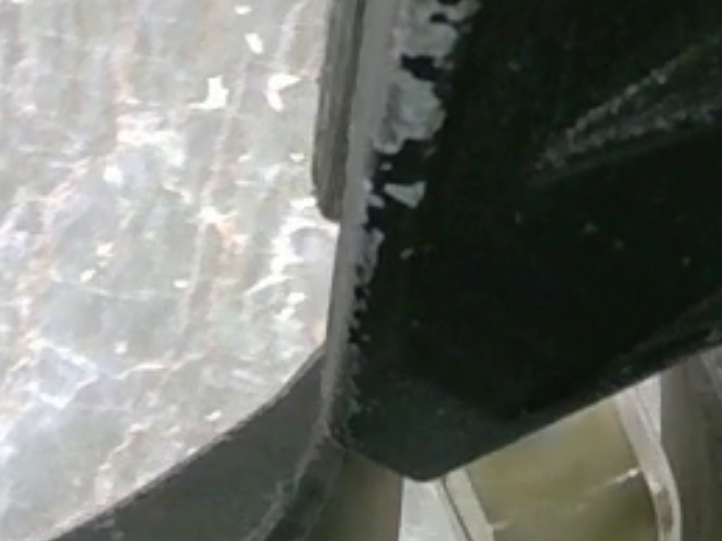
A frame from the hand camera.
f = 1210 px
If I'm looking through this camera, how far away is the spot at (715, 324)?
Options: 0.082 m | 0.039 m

0.082 m

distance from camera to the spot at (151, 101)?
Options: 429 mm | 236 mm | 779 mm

429 mm

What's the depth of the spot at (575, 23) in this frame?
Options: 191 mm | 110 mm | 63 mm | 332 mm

63 mm

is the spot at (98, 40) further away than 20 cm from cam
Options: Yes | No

Yes

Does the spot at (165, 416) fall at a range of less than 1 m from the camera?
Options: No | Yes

Yes

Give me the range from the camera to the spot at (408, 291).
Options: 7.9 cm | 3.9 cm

7.9 cm

